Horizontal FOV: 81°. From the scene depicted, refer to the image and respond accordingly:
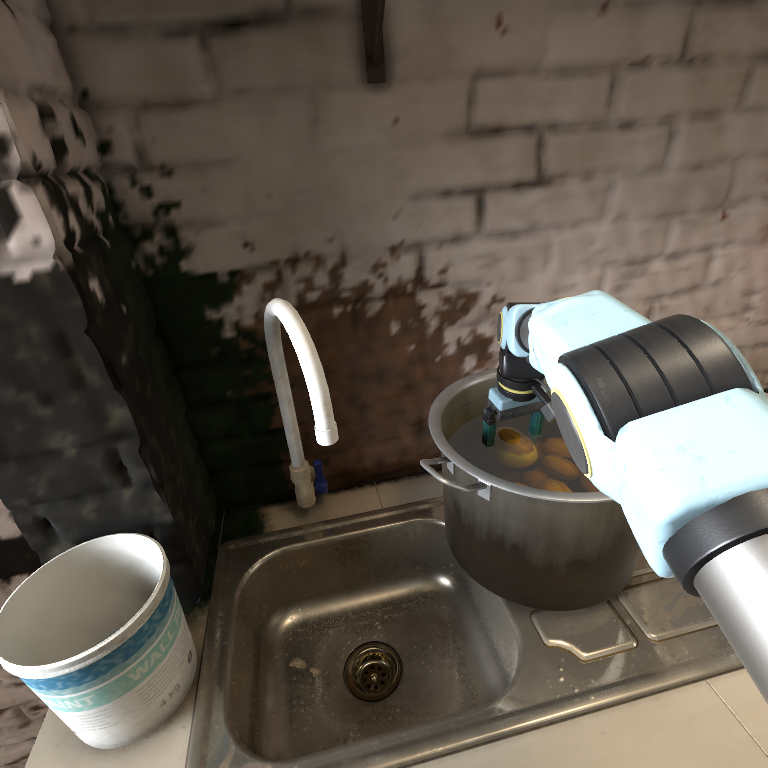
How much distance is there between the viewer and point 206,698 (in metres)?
0.574

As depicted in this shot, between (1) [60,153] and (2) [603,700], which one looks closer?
(1) [60,153]

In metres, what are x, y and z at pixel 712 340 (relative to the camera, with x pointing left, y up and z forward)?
(-0.182, 0.024, 0.250)

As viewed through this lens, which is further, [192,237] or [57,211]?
[192,237]

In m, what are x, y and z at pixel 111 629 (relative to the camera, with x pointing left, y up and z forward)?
(0.383, -0.345, 0.634)

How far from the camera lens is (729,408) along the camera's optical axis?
0.753ft

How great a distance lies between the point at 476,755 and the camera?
504mm

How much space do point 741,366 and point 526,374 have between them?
0.405 m

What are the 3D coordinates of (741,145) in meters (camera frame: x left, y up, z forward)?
(-0.603, 0.402, 0.760)

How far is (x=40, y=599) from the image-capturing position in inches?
21.63

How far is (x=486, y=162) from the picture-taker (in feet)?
2.263

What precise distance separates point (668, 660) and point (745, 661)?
1.629ft

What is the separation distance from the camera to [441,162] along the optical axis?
0.677m

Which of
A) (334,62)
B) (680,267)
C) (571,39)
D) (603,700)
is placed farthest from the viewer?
(680,267)

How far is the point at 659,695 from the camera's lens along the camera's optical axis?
0.542 metres

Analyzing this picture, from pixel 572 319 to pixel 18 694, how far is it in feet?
4.482

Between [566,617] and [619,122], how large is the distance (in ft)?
2.469

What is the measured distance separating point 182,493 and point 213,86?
565 mm

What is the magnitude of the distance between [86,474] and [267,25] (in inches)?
24.06

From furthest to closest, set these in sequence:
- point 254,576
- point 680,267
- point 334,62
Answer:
point 680,267 → point 254,576 → point 334,62

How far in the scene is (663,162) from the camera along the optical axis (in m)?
0.755

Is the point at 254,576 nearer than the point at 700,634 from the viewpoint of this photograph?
No

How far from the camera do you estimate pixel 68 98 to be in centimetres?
53.5
